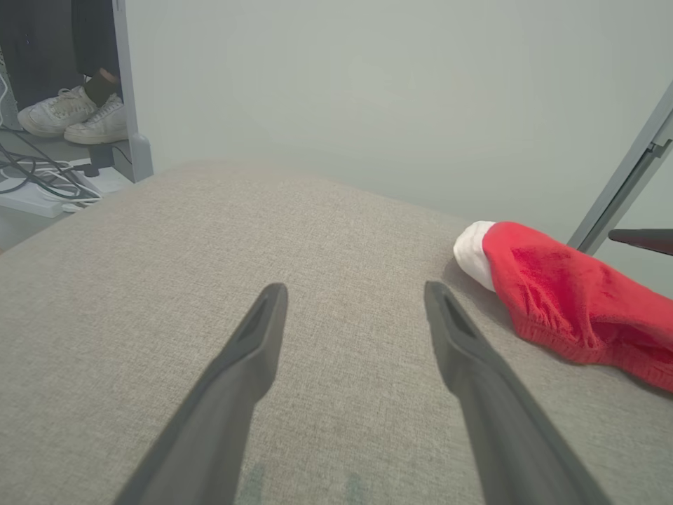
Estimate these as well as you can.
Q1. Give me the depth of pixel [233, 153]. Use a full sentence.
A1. The distance from the camera to pixel [233, 153] is 73.7 cm.

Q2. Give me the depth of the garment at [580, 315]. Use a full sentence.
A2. The distance from the camera to the garment at [580, 315] is 22.0 cm.

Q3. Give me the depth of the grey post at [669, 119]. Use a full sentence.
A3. The distance from the camera to the grey post at [669, 119] is 54.3 cm.

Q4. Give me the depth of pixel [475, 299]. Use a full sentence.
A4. The distance from the camera to pixel [475, 299] is 27.5 cm.

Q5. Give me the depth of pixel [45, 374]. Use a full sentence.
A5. The distance from the camera to pixel [45, 374] is 18.4 cm.

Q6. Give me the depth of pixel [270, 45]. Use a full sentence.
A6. The distance from the camera to pixel [270, 45] is 61.7 cm.

